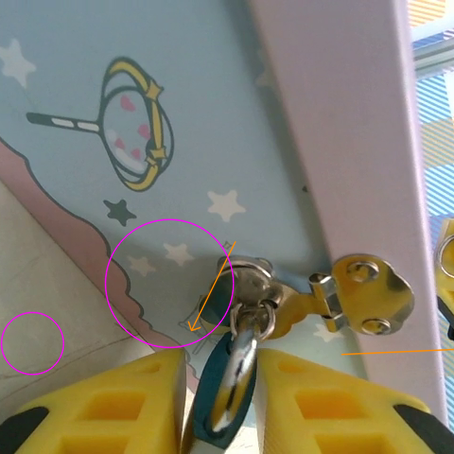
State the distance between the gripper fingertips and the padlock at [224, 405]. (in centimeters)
Approximately 2.0 cm
